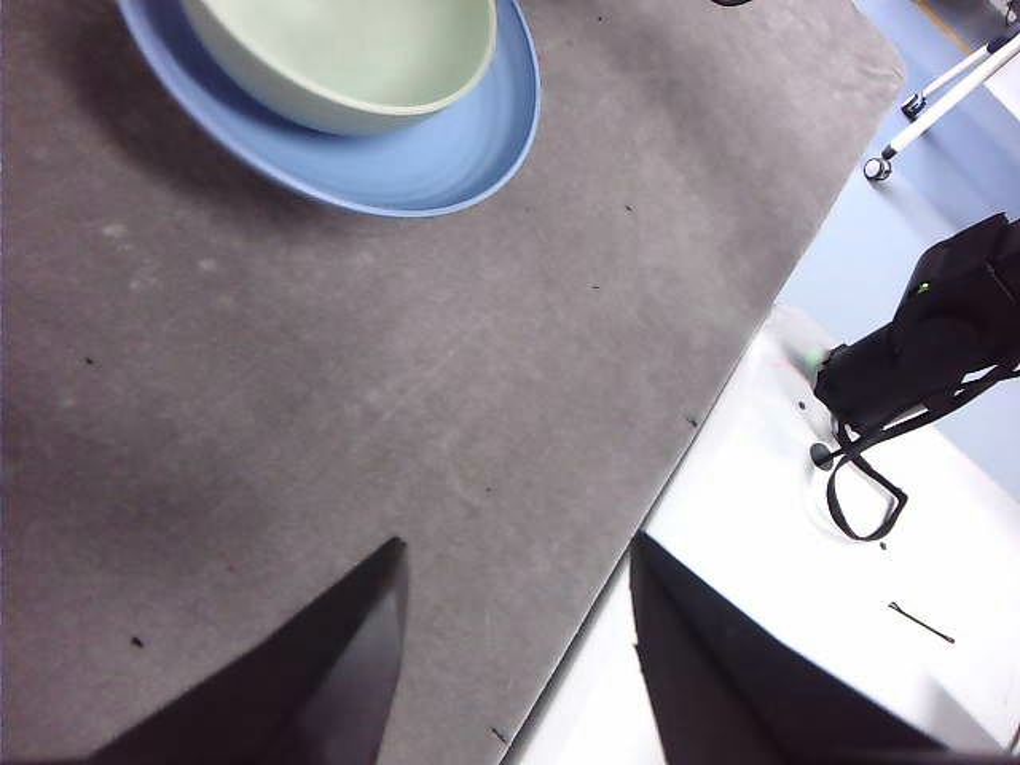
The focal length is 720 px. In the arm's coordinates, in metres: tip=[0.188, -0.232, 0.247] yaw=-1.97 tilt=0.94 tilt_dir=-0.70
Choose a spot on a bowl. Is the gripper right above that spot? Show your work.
Bowl: at (343, 54)
Going straight down, the gripper lands at: (324, 707)
Offset right in the image ≈ -0.042 m, after correcting for the viewing angle (in raw pixels, the point is right of the landing spot)
Offset up in the image ≈ 0.325 m
Image right, in the arm's axes = (cos(yaw), sin(yaw)) = (cos(-1.97), sin(-1.97)) = (-0.389, -0.921)
Image up, in the arm's axes = (-sin(yaw), cos(yaw)) = (0.921, -0.389)
Move = offset right × image right + offset up × image up = -0.042 × (-0.389, -0.921) + 0.325 × (0.921, -0.389) = (0.316, -0.088) m
Target = tip + move = (0.188, -0.232) + (0.316, -0.088) = (0.504, -0.320) m
Length of the move = √(0.316² + (-0.088)²) = 0.328 m
Lined up (within 0.02 m)? 0.328 ≥ 0.02, so no
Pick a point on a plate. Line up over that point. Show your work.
Plate: at (432, 152)
Going straight down, the gripper lands at: (324, 707)
Offset right in the image ≈ 0.012 m
Offset up in the image ≈ 0.272 m
Image right, in the arm's axes = (cos(yaw), sin(yaw)) = (cos(-1.97), sin(-1.97)) = (-0.389, -0.921)
Image up, in the arm's axes = (-sin(yaw), cos(yaw)) = (0.921, -0.389)
Move = offset right × image right + offset up × image up = 0.012 × (-0.389, -0.921) + 0.272 × (0.921, -0.389) = (0.246, -0.117) m
Target = tip + move = (0.188, -0.232) + (0.246, -0.117) = (0.434, -0.349) m
Length of the move = √(0.246² + (-0.117)²) = 0.272 m
Lined up already (within 0.02 m)? 0.272 ≥ 0.02, so no
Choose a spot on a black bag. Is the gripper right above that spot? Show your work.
Black bag: at (933, 335)
Going straight down, the gripper lands at: (324, 707)
Offset right in the image ≈ 0.307 m
Offset up in the image ≈ 0.199 m
Image right, in the arm's axes = (cos(yaw), sin(yaw)) = (cos(-1.97), sin(-1.97)) = (-0.389, -0.921)
Image up, in the arm's axes = (-sin(yaw), cos(yaw)) = (0.921, -0.389)
Move = offset right × image right + offset up × image up = 0.307 × (-0.389, -0.921) + 0.199 × (0.921, -0.389) = (0.064, -0.360) m
Target = tip + move = (0.188, -0.232) + (0.064, -0.360) = (0.252, -0.592) m
Length of the move = √(0.064² + (-0.360)²) = 0.366 m
Lined up (within 0.02 m)? 0.366 ≥ 0.02, so no
